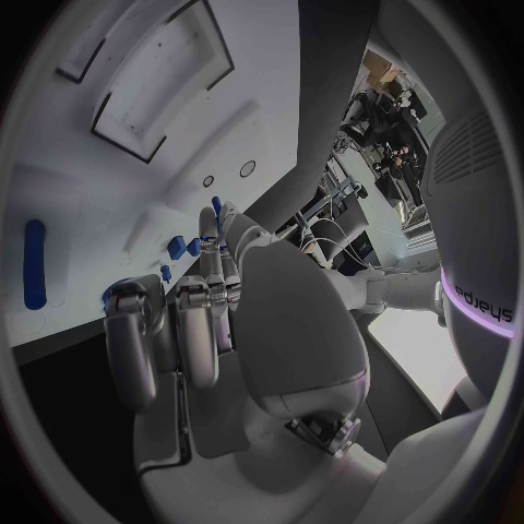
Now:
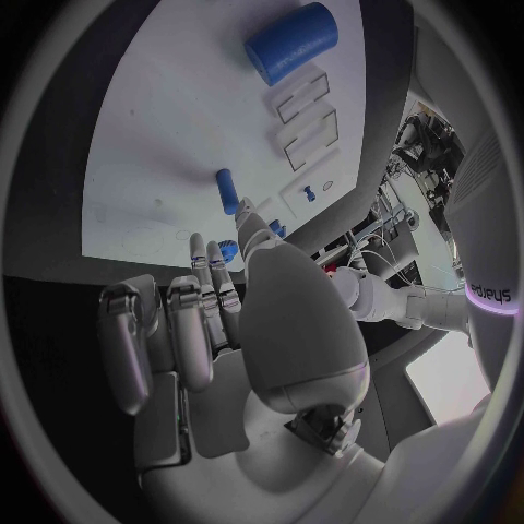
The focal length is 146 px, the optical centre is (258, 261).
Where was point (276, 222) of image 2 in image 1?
[179, 239]
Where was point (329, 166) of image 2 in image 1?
[244, 137]
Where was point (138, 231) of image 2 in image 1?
out of view
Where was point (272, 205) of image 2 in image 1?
[160, 221]
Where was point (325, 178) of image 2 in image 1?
[243, 158]
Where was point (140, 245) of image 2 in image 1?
out of view
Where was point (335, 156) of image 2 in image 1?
[253, 118]
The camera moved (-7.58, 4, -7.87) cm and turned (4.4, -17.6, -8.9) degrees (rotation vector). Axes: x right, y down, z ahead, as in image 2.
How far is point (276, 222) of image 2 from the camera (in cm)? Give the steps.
Same point in image 1: (179, 239)
Lens distortion: too large to triangulate
Depth ≈ 27.1 cm
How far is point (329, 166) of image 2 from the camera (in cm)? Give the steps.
Same point in image 1: (244, 137)
Lens distortion: too large to triangulate
Depth ≈ 20.2 cm
